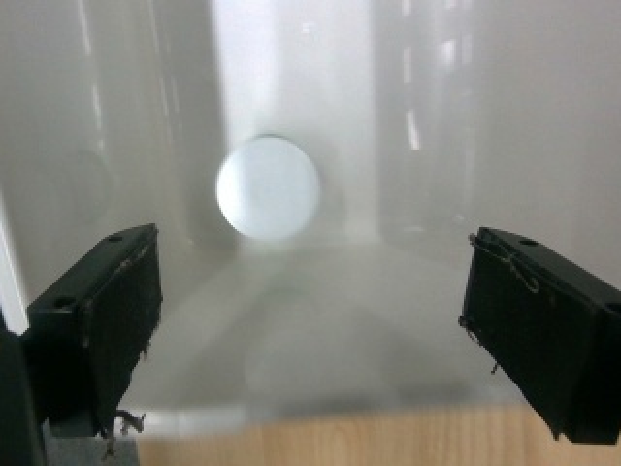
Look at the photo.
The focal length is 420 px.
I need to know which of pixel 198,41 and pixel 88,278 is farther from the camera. Pixel 198,41.
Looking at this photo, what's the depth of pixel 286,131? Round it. 22 centimeters.
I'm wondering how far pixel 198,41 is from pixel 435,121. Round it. 13 centimeters.
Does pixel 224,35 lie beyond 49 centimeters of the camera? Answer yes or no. No.
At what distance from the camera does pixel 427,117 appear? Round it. 22 centimeters.
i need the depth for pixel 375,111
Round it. 22 centimeters.
